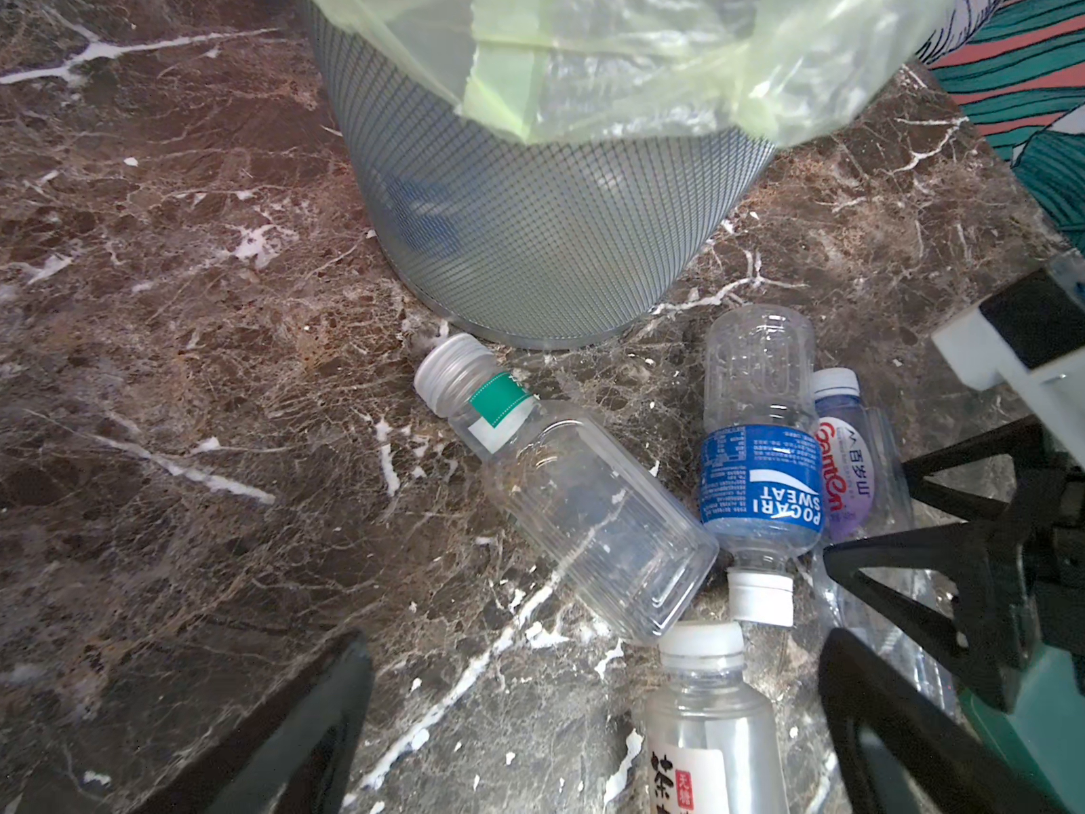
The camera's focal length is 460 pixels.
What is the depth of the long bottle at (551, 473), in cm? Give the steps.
True span ≈ 16.1 cm
Edges: (429, 353), (686, 606)
Apparent span = √((686 - 429)² + (606 - 353)²) = 361 px
Distance from the camera = focal length × true span / apparent span = 460 × 16.1 / 361 = 20.5 cm
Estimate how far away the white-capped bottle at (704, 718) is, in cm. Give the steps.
True span ≈ 5.6 cm
Edges: (643, 718), (774, 718)
Apparent span = 774 - 643 = 131 px
Distance from the camera = focal length × true span / apparent span = 460 × 5.6 / 131 = 19.7 cm
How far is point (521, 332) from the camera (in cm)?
26.7
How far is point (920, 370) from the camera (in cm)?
36.3
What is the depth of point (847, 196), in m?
0.417
